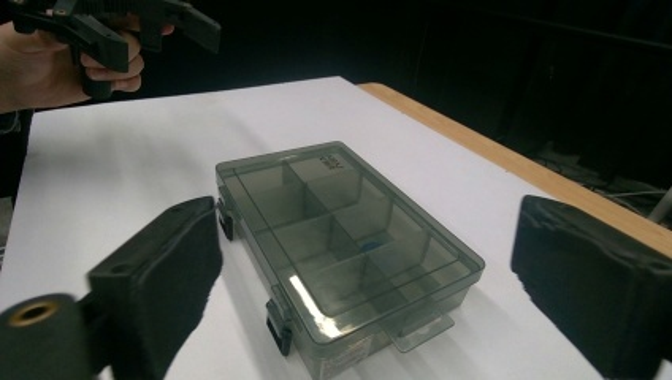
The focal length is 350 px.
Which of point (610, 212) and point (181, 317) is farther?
point (610, 212)

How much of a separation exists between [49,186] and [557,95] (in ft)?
5.977

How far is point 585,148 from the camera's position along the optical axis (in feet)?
5.557

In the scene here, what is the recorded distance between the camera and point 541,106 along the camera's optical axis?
5.053 feet

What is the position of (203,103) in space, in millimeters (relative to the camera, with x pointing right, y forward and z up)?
(-206, 538, 135)

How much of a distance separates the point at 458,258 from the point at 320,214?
0.116 meters

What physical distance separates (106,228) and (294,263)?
0.192 m

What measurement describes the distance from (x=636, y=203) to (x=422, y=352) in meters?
1.881

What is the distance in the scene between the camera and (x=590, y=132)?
1.645 m

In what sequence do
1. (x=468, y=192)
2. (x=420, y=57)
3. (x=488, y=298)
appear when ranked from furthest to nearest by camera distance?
1. (x=420, y=57)
2. (x=468, y=192)
3. (x=488, y=298)

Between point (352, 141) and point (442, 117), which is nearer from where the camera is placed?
point (352, 141)

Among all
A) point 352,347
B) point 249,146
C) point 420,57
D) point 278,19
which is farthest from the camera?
point 420,57

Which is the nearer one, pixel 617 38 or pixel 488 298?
pixel 488 298

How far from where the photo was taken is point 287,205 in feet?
1.020

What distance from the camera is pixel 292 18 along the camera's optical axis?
851 mm

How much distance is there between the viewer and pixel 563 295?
7.6 centimetres

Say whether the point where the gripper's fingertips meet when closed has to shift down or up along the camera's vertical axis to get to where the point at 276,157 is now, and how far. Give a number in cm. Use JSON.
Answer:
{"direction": "up", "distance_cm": 3.8}

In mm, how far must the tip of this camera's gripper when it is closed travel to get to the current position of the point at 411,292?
118

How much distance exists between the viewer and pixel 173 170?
38.3cm

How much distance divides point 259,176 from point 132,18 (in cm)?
18.7

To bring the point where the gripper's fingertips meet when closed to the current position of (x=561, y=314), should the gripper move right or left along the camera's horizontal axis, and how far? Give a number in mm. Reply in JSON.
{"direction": "right", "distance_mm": 42}

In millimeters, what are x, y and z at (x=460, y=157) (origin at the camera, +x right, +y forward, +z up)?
(166, 457, 43)

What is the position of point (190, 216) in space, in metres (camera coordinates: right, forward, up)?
(-0.033, 0.078, -0.006)

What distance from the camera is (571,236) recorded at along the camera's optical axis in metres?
0.073

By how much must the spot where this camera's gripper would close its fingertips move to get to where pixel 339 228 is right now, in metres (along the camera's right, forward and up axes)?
(-0.005, 0.154, -0.024)

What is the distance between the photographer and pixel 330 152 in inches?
14.27

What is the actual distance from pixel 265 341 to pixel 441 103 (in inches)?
59.57
